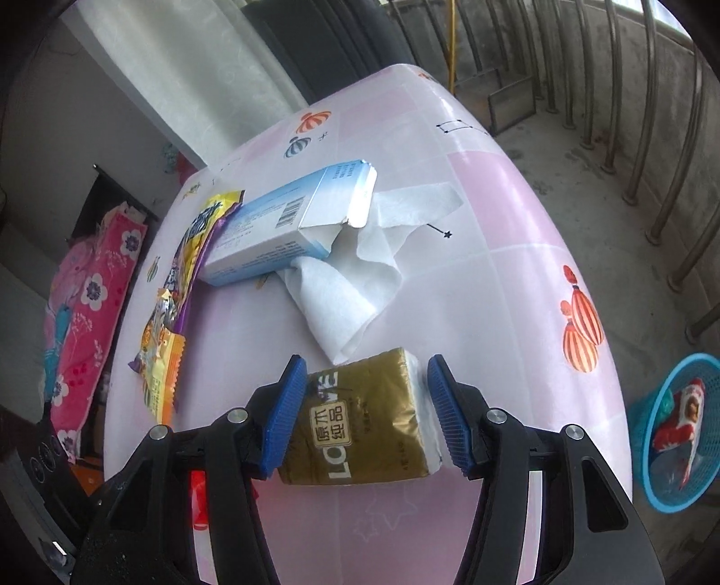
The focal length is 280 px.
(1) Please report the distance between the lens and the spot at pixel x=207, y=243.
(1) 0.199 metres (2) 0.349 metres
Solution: (1)
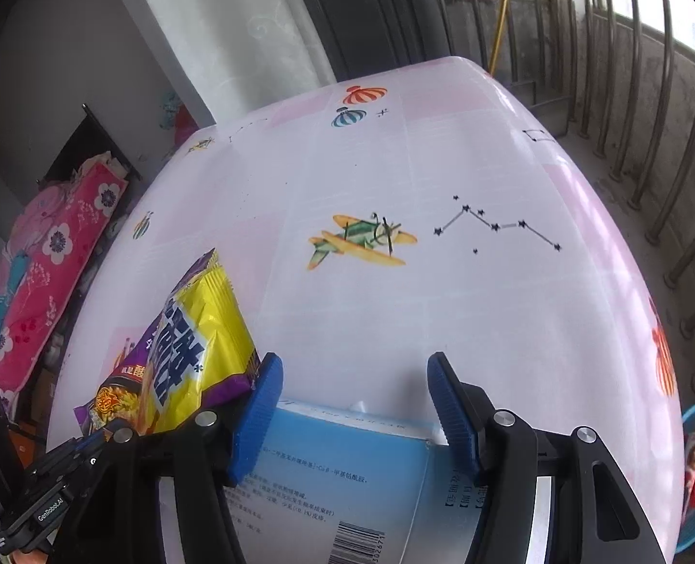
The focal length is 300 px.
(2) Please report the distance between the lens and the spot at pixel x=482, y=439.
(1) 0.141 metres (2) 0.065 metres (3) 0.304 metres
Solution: (2)
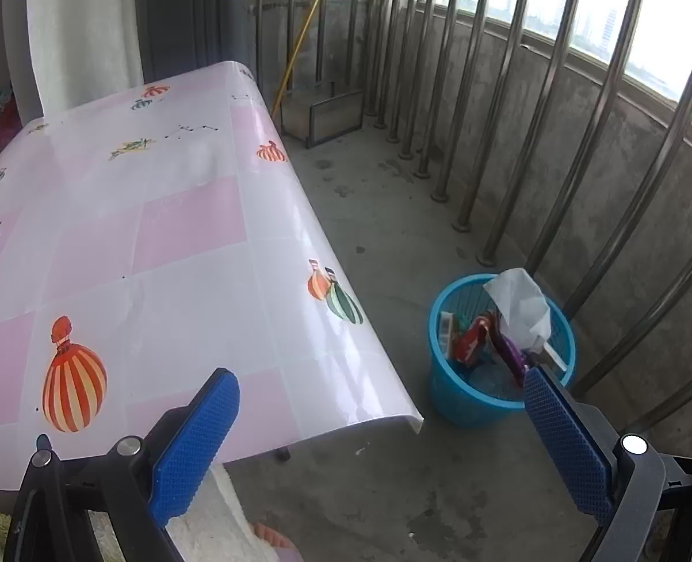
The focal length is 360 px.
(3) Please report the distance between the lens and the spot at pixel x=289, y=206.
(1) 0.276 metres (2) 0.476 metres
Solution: (1)
